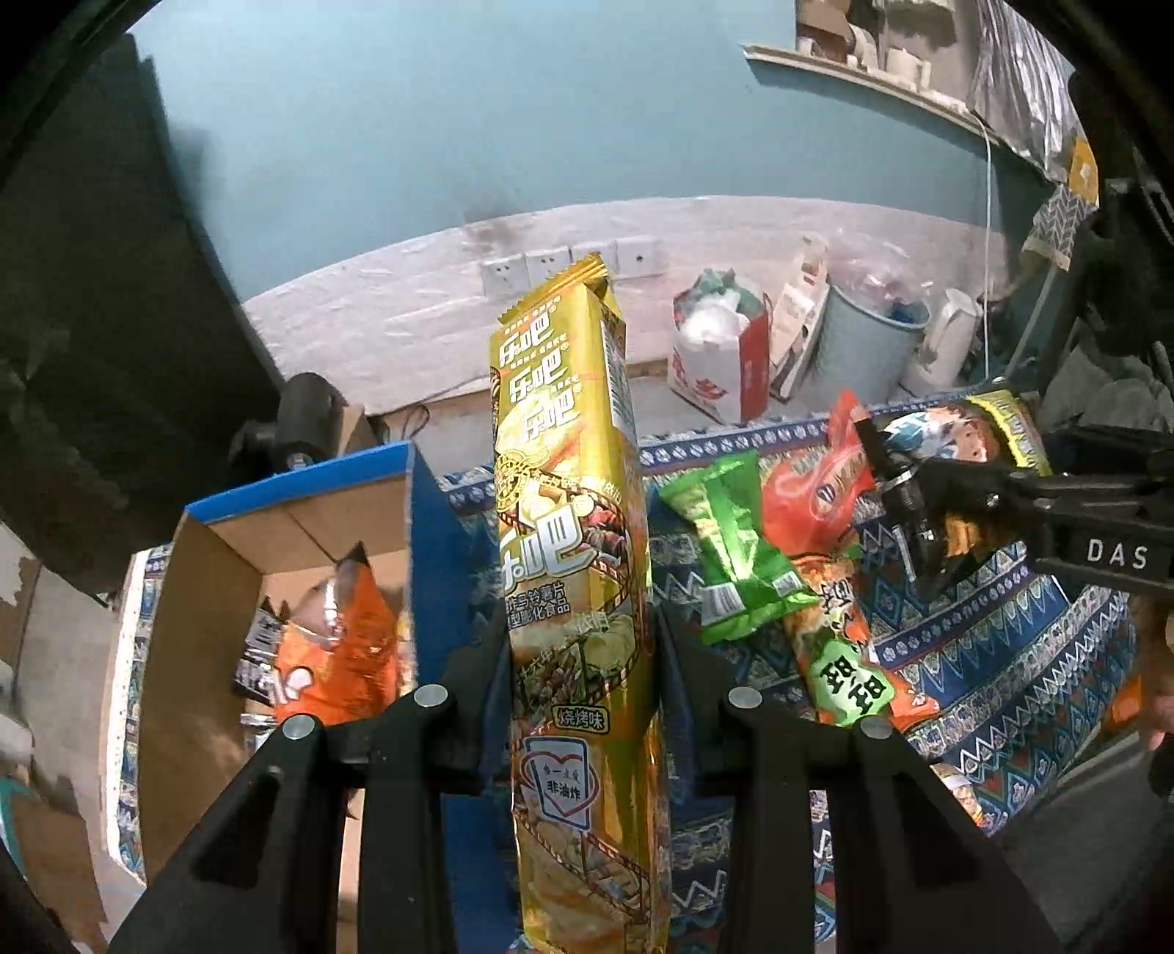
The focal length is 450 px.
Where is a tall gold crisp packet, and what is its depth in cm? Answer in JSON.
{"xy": [585, 737], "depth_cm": 8.7}
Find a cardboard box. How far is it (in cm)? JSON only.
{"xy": [271, 538], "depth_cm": 30.2}
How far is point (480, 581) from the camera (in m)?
0.320
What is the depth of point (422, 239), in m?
0.671
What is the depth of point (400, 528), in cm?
32.0
